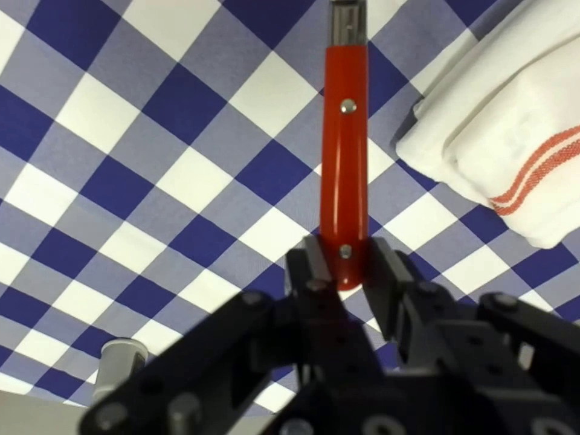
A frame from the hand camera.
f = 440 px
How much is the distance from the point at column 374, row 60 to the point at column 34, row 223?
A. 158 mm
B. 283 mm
B
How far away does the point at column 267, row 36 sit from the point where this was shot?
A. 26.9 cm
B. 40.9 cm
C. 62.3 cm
A
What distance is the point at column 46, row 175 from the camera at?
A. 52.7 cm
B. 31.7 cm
B
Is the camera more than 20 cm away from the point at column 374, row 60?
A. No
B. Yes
B
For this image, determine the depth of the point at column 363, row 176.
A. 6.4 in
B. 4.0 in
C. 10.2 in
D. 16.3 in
A
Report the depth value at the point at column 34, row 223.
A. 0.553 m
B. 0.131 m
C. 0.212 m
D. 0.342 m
D
